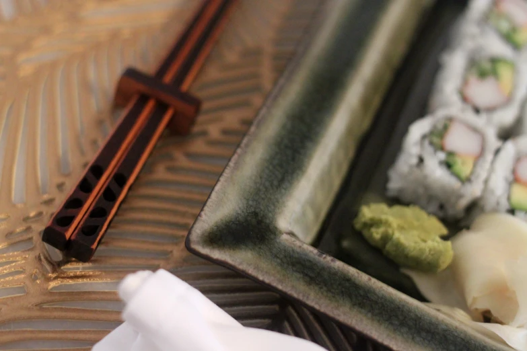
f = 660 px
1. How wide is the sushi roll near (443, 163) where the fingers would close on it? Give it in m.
0.041 meters
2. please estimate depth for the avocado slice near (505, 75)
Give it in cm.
27.4 centimeters
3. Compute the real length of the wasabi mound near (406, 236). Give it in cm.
3.6 centimeters
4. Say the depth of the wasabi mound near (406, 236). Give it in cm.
22.5 centimeters
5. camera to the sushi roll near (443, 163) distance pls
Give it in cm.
25.2 centimeters
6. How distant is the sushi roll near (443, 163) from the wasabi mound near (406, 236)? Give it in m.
0.043 meters
